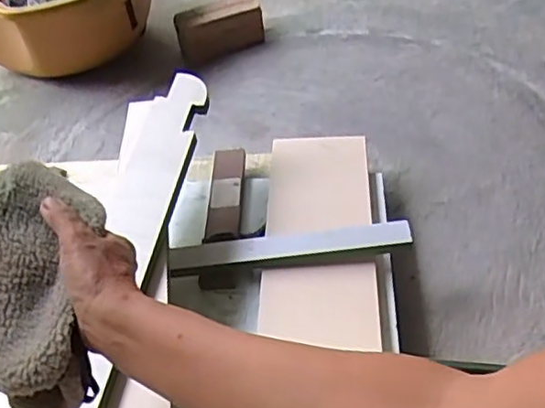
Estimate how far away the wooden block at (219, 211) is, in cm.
84.2
